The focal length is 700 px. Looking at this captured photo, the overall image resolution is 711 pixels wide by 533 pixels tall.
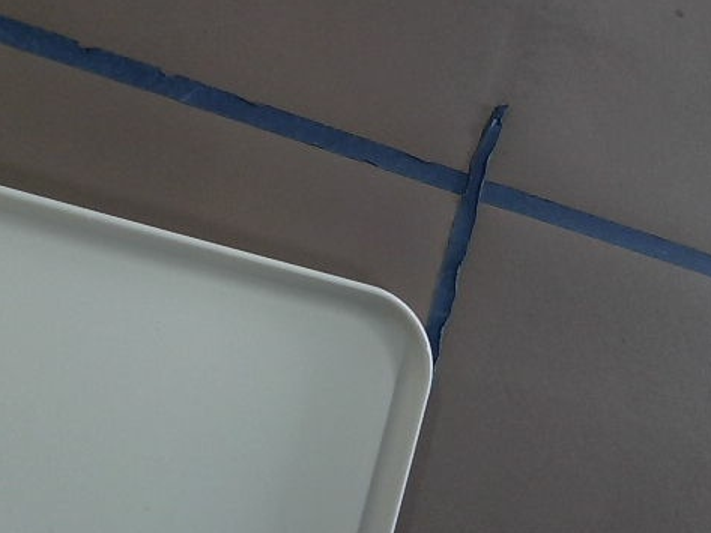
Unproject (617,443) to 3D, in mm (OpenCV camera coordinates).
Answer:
(121, 82, 326)

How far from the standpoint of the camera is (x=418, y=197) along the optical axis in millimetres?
298

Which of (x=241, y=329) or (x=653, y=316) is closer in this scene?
(x=241, y=329)

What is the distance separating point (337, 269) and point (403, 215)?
3.7cm

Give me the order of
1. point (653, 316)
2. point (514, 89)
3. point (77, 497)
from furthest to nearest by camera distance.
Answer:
1. point (653, 316)
2. point (514, 89)
3. point (77, 497)

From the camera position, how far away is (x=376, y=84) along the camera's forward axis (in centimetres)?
29.2

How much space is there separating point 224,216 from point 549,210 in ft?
0.472

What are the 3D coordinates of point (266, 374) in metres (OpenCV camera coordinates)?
(-0.035, 0.043, 0.280)

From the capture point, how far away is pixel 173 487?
0.273 metres

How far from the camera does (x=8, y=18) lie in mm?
256

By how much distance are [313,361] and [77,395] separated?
0.295 ft

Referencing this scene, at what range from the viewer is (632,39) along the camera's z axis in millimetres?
322

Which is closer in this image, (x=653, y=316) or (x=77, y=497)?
(x=77, y=497)

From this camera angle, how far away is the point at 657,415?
1.087ft

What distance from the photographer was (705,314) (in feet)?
1.106

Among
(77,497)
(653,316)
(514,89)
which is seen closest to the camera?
(77,497)

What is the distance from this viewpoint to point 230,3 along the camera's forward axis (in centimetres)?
27.6

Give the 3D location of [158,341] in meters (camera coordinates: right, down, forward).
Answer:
(-0.076, 0.029, 0.270)

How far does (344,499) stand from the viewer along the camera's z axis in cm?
28.9

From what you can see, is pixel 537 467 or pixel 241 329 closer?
pixel 241 329

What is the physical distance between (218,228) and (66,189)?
58mm

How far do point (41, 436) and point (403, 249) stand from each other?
0.516 ft

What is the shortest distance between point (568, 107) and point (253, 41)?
14.4 cm
